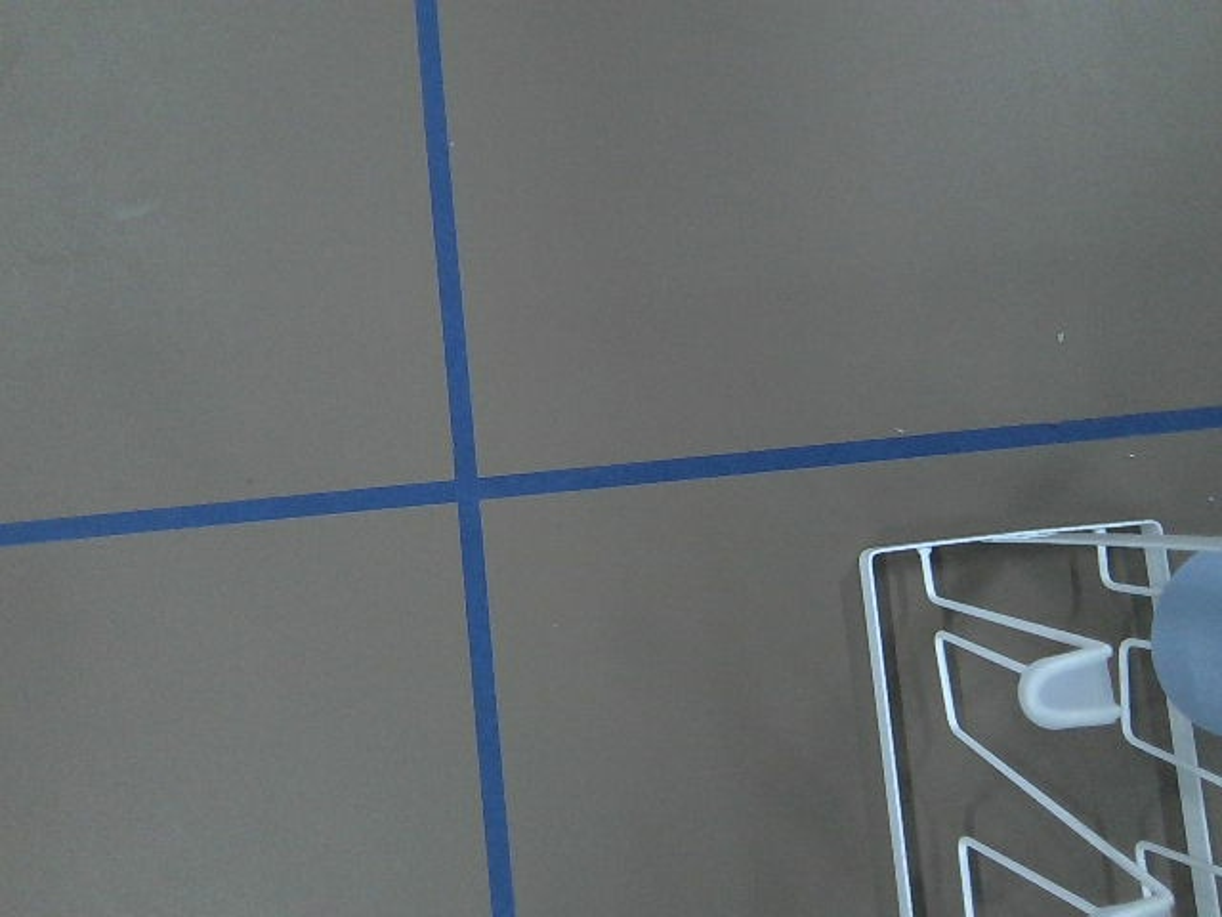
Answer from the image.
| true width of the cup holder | 2.6 cm |
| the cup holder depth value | 23.9 cm |
